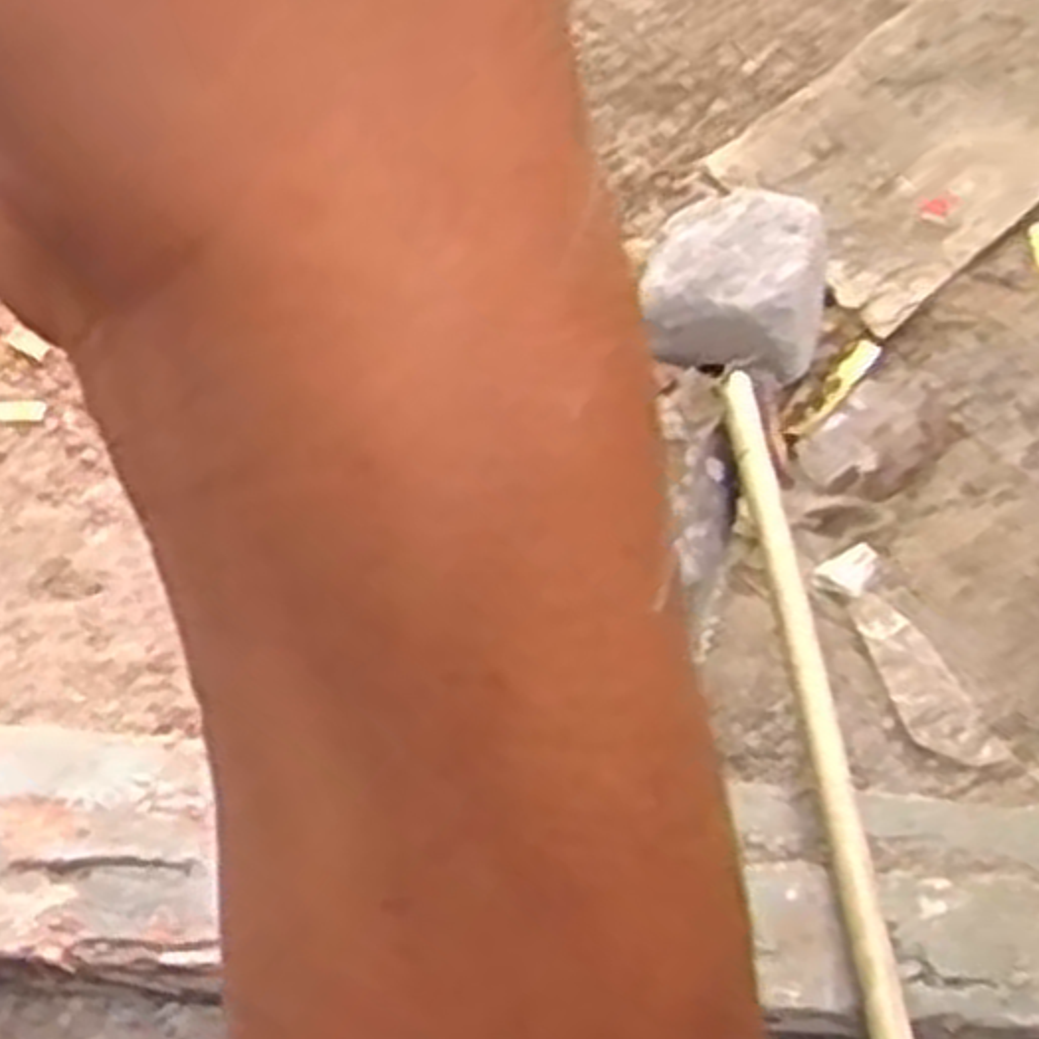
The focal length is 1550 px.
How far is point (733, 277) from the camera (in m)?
0.887
